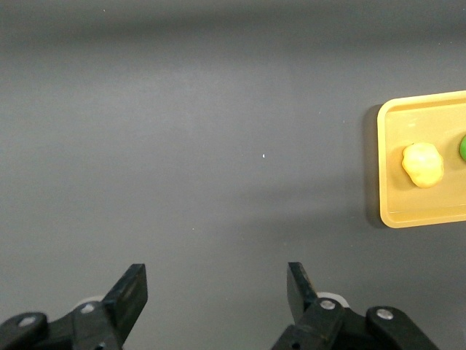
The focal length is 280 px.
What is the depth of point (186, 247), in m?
0.620
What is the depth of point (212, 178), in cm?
59.8
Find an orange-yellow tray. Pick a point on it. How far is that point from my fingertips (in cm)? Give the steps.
Where the fingertips would meet: at (217, 285), depth ≈ 16.4 cm
Orange-yellow tray: at (431, 118), depth ≈ 57.6 cm
Forward = object depth - fingertip depth = 57.6 - 16.4 = 41.2 cm
Right of the fingertips ≈ 41.5 cm
Down from the fingertips ≈ -18.5 cm
Total distance = √(forward² + right² + down²) = √(41.2² + 41.5² + (-18.5)²) = 61.3 cm
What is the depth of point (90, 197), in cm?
60.3
